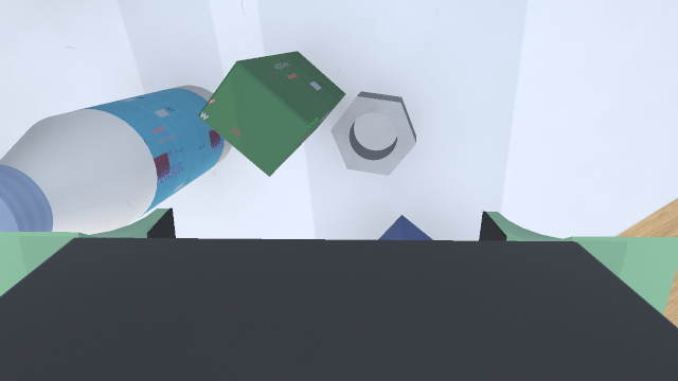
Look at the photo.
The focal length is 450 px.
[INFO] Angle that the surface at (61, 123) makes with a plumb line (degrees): 23
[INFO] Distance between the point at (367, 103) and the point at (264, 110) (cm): 7.8
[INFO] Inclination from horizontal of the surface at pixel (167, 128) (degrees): 90
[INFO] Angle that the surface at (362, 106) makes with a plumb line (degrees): 90
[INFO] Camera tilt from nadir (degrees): 21
